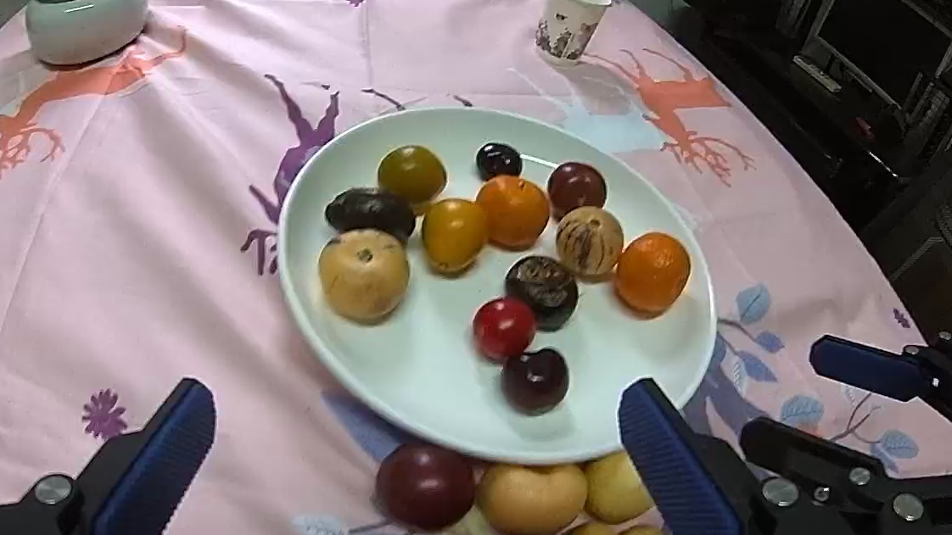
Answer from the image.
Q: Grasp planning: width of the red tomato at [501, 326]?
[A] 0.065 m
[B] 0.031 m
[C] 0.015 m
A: [B]
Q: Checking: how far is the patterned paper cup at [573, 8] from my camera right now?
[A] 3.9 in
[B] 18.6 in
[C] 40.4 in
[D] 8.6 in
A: [B]
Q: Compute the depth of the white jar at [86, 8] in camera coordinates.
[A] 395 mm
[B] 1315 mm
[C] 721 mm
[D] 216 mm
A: [A]
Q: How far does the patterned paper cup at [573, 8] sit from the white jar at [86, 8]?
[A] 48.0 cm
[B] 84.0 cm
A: [A]
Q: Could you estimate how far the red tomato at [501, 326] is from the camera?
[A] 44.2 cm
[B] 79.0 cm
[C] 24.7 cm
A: [C]
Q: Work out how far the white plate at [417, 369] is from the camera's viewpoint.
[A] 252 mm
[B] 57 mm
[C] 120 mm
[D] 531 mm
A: [A]
